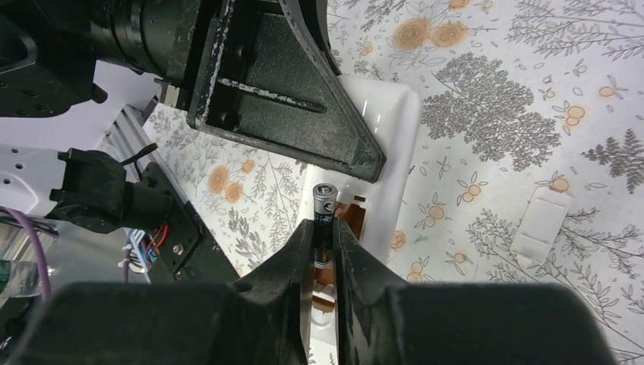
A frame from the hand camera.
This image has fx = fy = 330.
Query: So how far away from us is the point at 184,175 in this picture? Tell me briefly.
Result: From the viewpoint of this photo, the point at 184,175 is 19.5 in away.
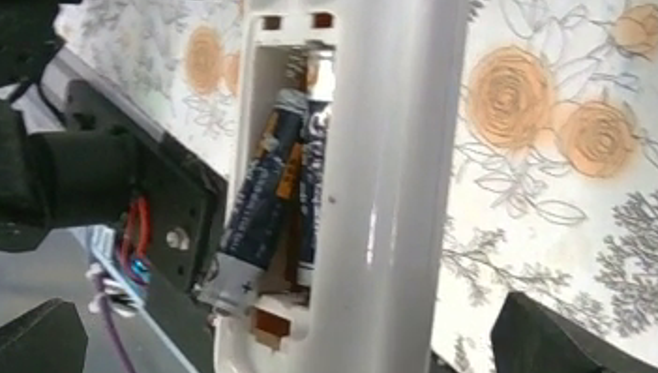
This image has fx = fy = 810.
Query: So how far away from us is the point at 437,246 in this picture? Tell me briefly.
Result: From the viewpoint of this photo, the point at 437,246 is 5.5 in away.
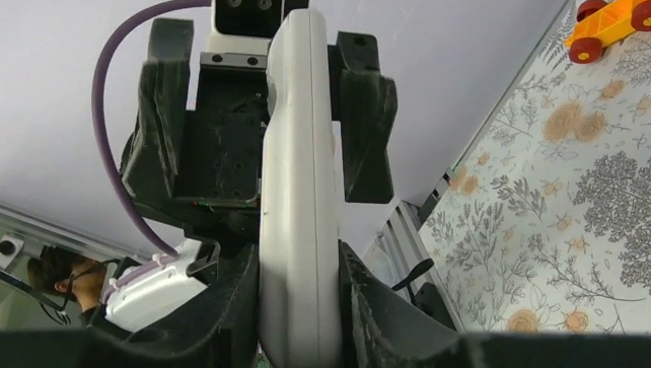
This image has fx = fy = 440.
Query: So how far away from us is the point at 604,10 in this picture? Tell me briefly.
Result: From the viewpoint of this photo, the point at 604,10 is 17.6 in away.
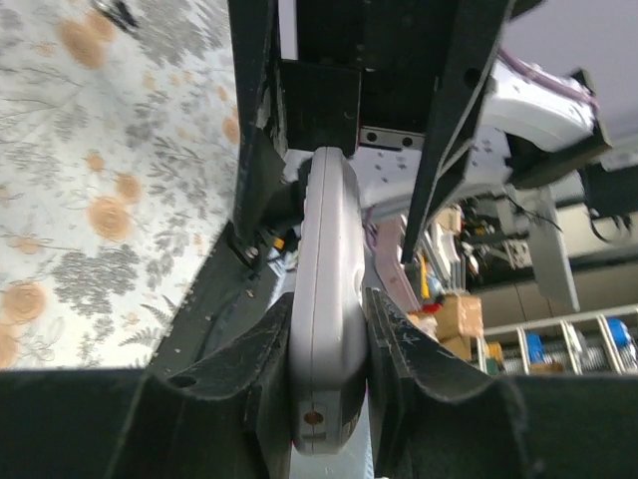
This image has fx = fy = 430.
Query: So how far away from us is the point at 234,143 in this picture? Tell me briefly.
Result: From the viewpoint of this photo, the point at 234,143 is 24.1 in away.
